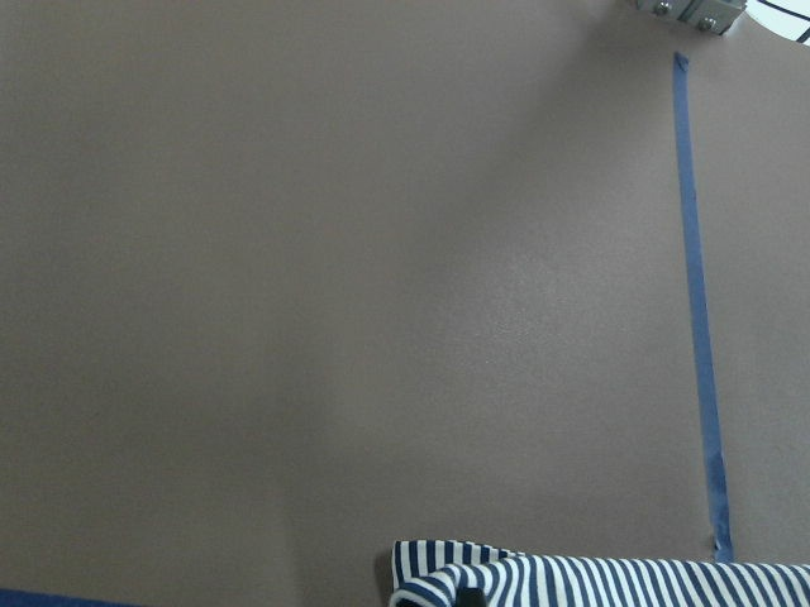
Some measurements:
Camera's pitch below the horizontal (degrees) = 64
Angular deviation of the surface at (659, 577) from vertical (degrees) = 57
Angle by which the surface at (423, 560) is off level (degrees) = 7
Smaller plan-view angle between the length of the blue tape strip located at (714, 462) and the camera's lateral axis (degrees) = 83
